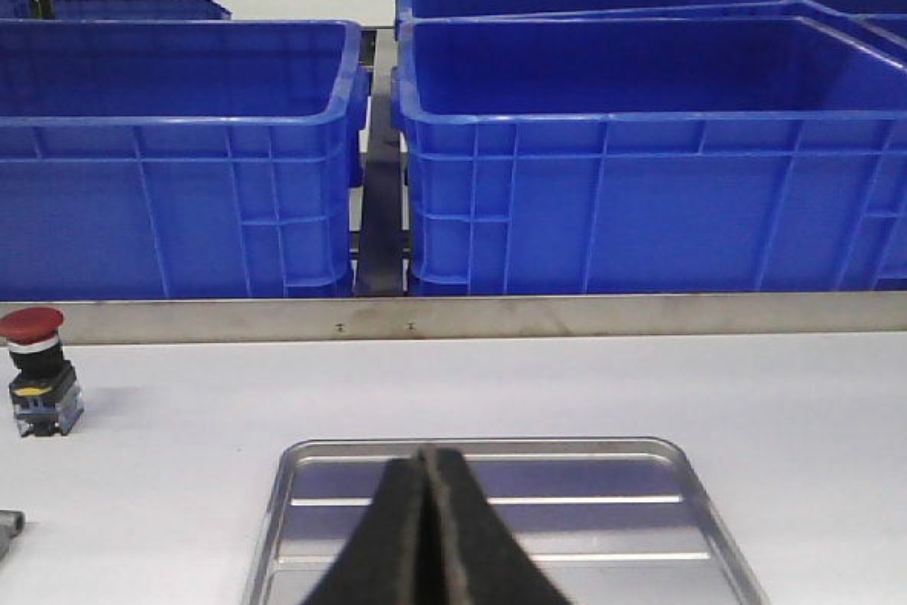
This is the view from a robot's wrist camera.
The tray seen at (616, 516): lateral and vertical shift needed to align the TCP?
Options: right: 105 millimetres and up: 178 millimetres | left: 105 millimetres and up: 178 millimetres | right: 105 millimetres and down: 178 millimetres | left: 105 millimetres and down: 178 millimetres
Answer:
right: 105 millimetres and down: 178 millimetres
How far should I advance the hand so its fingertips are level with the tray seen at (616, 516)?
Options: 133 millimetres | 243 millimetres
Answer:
243 millimetres
